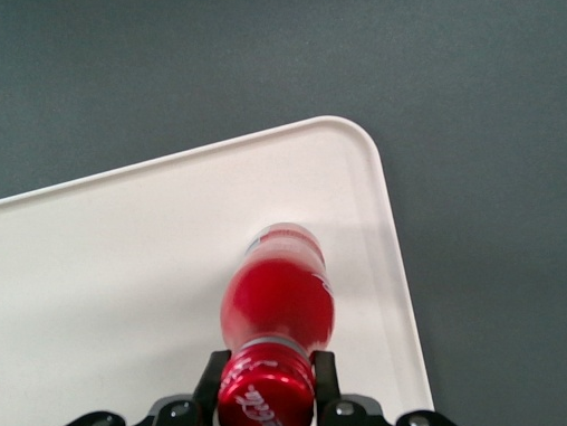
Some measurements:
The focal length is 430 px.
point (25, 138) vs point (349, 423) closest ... point (349, 423)
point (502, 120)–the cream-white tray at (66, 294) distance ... 328 millimeters
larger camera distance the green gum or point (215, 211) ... not in frame
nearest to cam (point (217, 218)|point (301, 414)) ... point (301, 414)
